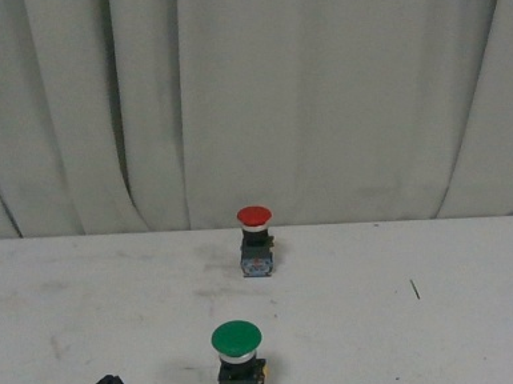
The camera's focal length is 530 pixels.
Centering the tool tip on the green-capped button calls for a sideways translation of thirty-seven millimetres to the left.
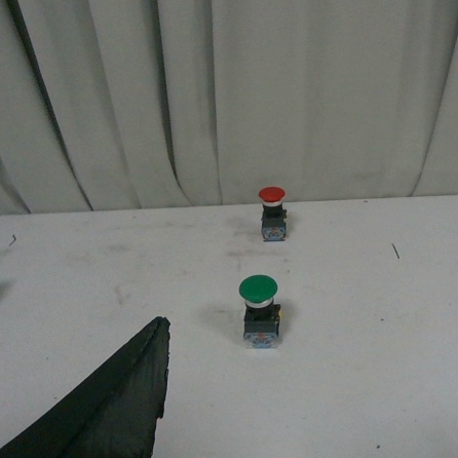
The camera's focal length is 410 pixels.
Centering the tool tip on the green-capped button calls for a sideways translation of thirty-seven millimetres to the left.
